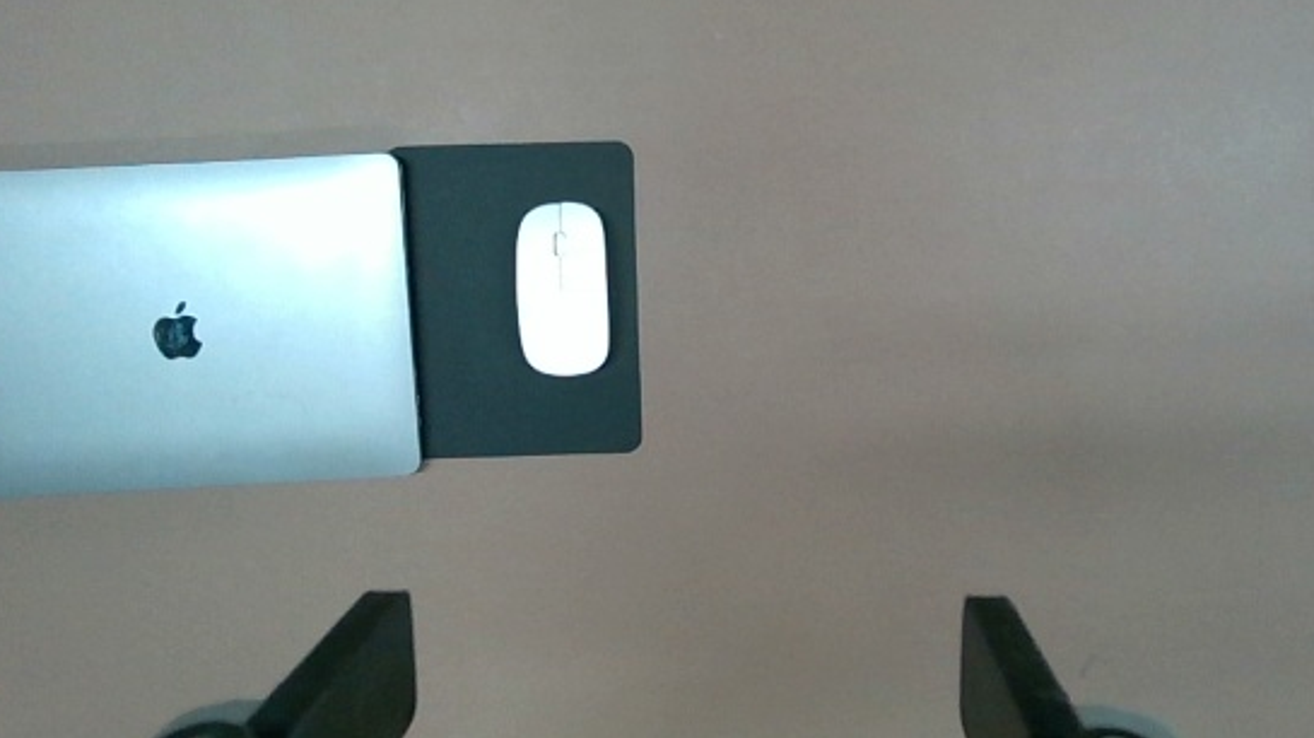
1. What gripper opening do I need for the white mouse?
around 5.9 cm
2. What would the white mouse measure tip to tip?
around 11.3 cm
